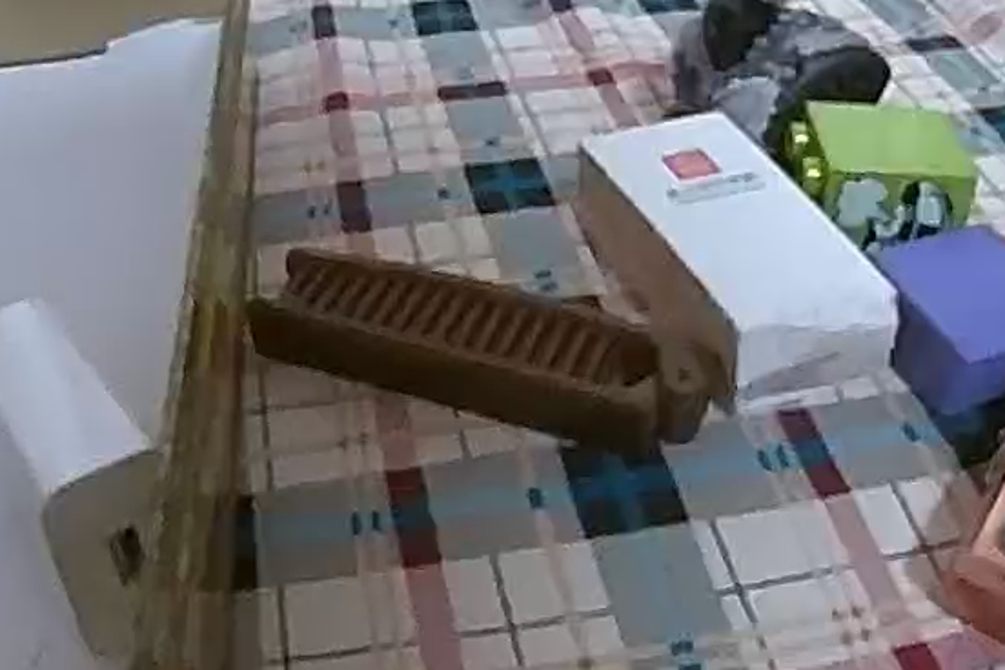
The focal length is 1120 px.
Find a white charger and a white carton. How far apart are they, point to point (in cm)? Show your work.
White charger: pixel (66, 474), depth ≈ 15.6 cm
White carton: pixel (740, 264), depth ≈ 22.1 cm
Offset in the image plane ≈ 12.4 cm
Depth offset = 22.1 − 15.6 = 6.5 cm
Distance = √(offset in the image plane² + depth offset²) = √(12.4² + 6.5²) = 14.0 cm
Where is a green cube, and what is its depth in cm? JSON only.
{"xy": [885, 164], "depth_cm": 23.7}
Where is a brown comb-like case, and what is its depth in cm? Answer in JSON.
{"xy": [476, 346], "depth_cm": 22.9}
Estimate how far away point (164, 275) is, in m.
0.254
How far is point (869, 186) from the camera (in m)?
0.238
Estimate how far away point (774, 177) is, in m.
0.243
